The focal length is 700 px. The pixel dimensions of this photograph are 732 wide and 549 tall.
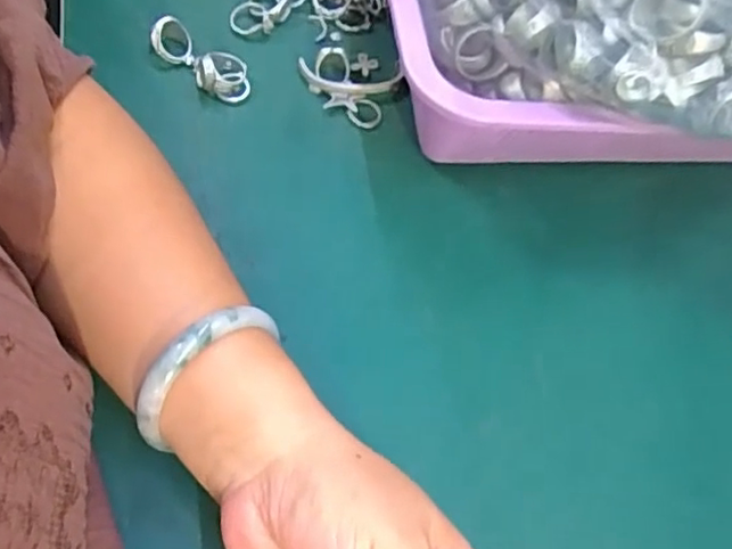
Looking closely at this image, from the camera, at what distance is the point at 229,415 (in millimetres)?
242

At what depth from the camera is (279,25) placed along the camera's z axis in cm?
43.5

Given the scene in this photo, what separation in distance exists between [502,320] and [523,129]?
0.100 m

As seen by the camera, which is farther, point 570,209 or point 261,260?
point 570,209

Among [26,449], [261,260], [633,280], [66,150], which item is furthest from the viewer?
[633,280]

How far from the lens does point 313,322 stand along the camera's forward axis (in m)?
0.354

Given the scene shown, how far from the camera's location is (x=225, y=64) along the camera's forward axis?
405mm

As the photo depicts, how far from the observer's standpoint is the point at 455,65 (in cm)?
36.1

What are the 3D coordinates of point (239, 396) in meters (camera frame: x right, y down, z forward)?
(-0.045, 0.043, 0.243)

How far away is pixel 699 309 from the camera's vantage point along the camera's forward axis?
0.418m

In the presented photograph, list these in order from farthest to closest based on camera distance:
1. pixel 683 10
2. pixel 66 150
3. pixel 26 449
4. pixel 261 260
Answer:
pixel 261 260, pixel 683 10, pixel 66 150, pixel 26 449

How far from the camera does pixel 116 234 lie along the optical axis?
26.6 cm

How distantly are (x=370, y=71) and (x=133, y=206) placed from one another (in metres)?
0.209

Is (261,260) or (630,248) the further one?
(630,248)

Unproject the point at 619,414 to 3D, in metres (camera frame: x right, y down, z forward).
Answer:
(0.124, 0.071, 0.377)

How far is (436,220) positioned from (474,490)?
14.3cm

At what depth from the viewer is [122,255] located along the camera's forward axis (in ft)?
0.866

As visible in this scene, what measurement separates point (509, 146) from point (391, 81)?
0.086 meters

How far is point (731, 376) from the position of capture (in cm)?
40.8

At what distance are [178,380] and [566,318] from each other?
0.739ft

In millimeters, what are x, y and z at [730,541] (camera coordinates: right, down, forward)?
(170, 128, 364)

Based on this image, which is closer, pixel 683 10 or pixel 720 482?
pixel 683 10

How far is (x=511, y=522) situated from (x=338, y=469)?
142mm
